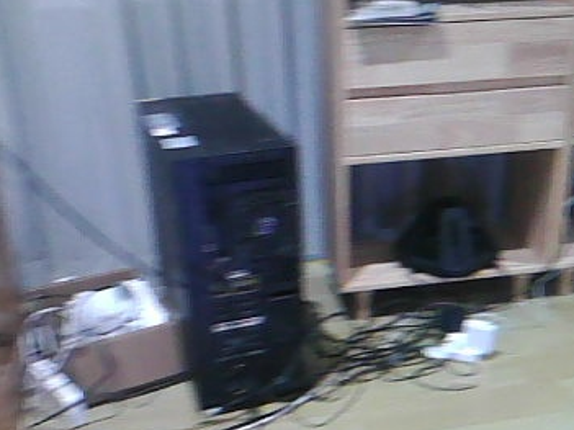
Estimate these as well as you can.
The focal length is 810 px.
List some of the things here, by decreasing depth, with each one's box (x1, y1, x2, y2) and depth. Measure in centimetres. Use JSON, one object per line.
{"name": "black bag", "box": [396, 198, 497, 278], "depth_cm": 213.6}
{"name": "white power adapter", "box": [424, 316, 499, 363], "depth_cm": 199.9}
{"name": "cardboard box", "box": [29, 270, 188, 404], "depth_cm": 187.4}
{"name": "white power adapter", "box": [28, 358, 88, 427], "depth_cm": 180.5}
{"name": "black electronic device", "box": [139, 93, 319, 410], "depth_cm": 157.0}

